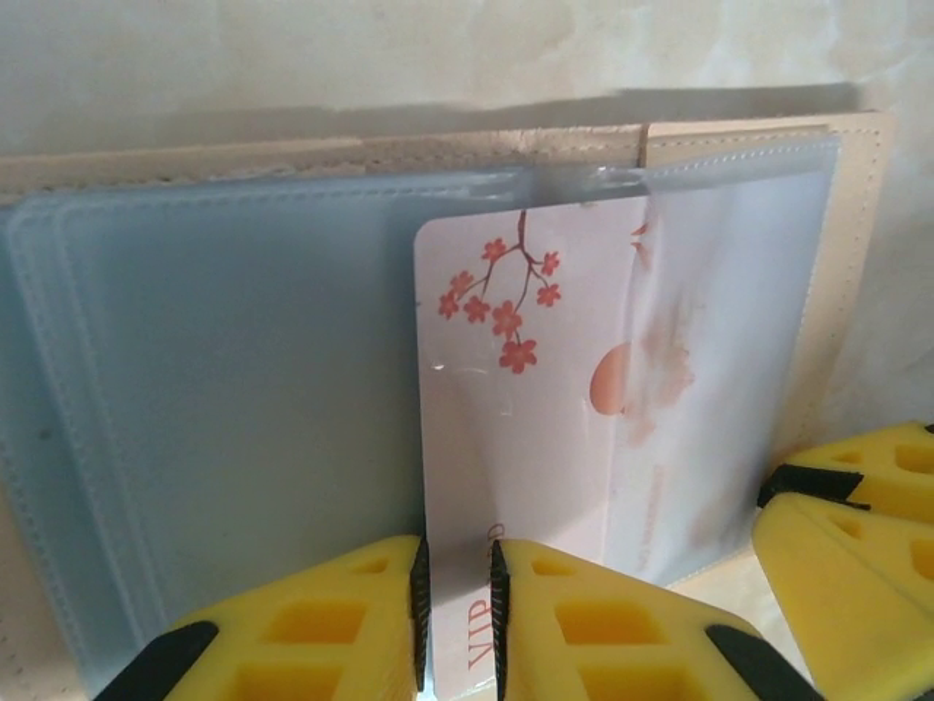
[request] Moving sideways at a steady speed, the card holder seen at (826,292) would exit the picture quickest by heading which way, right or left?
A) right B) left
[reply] A
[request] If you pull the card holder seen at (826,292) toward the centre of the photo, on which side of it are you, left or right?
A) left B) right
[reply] A
